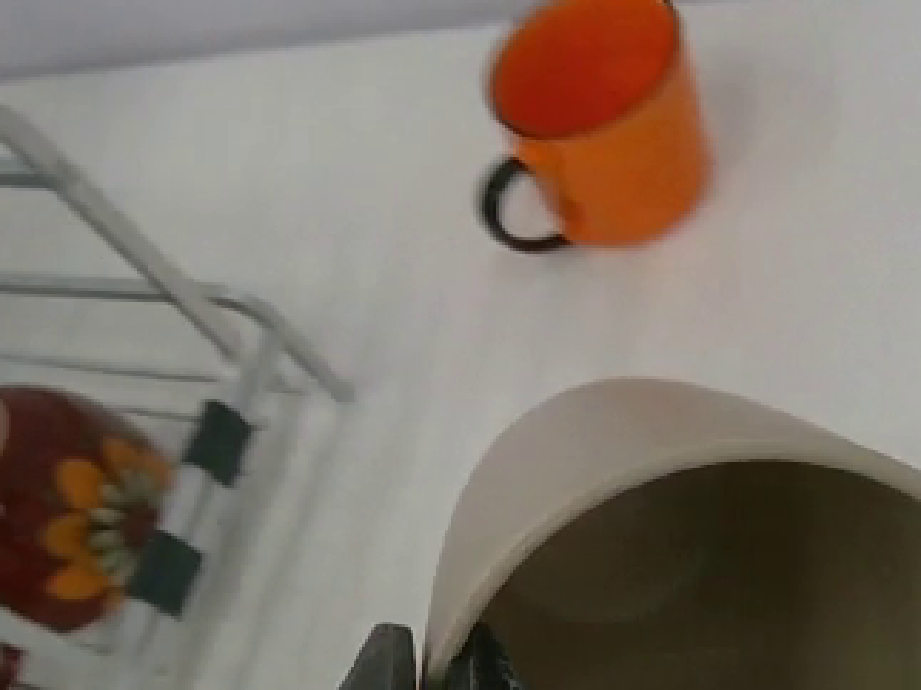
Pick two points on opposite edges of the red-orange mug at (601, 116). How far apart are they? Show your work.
Actual span ≈ 8.9 cm
Edge pixels: (497, 116), (700, 116)
Span in pixels = 700 - 497 = 203 px
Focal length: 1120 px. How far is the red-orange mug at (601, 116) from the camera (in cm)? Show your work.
Distance from the camera = focal length * actual span / span in pixels = 1120 * 8.9 / 203 = 49.1 cm
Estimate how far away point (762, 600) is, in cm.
20.0
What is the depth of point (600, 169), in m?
0.477
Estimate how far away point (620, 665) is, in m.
0.207
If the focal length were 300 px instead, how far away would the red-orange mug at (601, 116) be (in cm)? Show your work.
Distance from the camera = focal length * actual span / span in pixels = 300 * 8.9 / 203 = 13.2 cm
